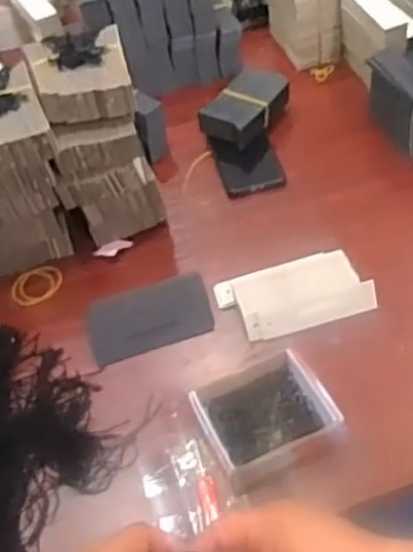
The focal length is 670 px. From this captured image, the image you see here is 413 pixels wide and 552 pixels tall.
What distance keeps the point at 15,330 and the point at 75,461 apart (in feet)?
0.558

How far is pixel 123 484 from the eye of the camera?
1.967 feet

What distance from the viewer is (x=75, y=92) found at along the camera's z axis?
0.705m

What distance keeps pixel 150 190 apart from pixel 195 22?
32.2 cm

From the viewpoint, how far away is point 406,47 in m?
0.891

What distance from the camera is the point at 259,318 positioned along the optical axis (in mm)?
681

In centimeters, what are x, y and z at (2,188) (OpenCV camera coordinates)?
(-20.9, -8.9, 72.5)

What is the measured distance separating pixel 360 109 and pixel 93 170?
428 millimetres

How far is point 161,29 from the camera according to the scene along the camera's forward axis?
0.967 m

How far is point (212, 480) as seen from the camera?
0.584 meters

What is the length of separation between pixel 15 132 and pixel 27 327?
0.658 feet

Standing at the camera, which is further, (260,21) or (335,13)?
(260,21)

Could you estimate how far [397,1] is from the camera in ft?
2.924

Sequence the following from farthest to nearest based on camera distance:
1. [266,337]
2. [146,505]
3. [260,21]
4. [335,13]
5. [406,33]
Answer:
[260,21]
[335,13]
[406,33]
[266,337]
[146,505]

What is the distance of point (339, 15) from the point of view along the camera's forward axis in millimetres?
978

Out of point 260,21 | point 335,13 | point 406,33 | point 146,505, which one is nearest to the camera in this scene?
point 146,505

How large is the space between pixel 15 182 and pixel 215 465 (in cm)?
36.1

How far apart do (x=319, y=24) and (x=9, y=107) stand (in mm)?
483

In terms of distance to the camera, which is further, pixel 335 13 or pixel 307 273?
pixel 335 13

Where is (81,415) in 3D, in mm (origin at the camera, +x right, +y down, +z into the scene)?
(-121, 136, 652)

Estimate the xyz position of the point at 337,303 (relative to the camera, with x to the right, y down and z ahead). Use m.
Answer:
(0.137, 0.029, 0.688)

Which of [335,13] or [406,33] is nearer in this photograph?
[406,33]

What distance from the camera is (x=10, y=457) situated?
0.622 meters
